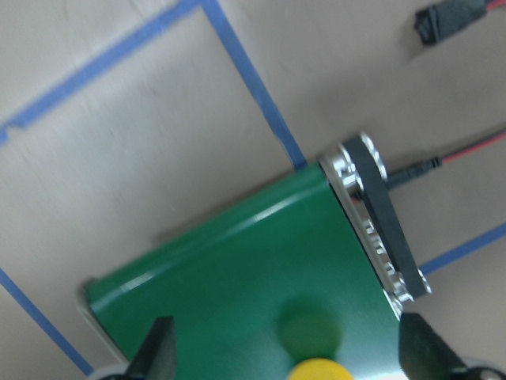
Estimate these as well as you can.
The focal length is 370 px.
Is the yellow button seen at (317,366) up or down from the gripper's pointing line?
down
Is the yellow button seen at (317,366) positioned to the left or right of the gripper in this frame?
right
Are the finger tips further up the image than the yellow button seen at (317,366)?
yes
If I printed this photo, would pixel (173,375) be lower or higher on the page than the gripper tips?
lower
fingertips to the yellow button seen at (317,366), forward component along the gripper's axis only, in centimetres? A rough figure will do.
6 centimetres
